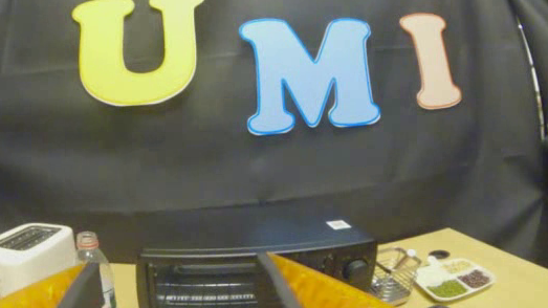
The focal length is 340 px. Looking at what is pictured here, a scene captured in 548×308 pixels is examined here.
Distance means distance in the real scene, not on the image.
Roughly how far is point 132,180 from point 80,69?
1.170ft

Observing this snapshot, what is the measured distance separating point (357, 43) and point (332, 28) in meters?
0.085

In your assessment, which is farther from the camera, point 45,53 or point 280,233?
point 45,53

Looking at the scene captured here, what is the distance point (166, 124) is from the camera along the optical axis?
2.571 ft

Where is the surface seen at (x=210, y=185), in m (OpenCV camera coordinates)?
(-0.156, 0.092, 0.822)

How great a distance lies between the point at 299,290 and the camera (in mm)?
125

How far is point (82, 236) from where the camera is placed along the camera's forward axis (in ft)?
1.408

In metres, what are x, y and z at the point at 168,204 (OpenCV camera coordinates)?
(-0.258, 0.150, 0.804)

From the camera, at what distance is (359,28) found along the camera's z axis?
0.884m

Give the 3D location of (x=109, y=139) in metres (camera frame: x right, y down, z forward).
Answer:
(-0.403, -0.034, 0.753)

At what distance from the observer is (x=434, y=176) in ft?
3.106

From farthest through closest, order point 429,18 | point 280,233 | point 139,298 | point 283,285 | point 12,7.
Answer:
point 429,18 > point 12,7 > point 280,233 > point 139,298 > point 283,285

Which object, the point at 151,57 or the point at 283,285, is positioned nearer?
the point at 283,285

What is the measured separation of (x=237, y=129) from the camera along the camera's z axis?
825mm

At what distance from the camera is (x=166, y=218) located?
0.806 meters

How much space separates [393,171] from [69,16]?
1031 millimetres

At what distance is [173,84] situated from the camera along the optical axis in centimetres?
77.7

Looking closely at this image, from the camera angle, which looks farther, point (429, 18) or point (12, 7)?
point (429, 18)

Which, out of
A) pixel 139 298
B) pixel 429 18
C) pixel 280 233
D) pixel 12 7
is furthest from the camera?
pixel 429 18

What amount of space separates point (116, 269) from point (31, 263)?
0.346 meters

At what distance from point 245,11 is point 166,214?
2.105 ft

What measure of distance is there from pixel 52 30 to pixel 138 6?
0.258 meters

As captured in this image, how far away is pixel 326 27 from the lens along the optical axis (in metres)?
0.870
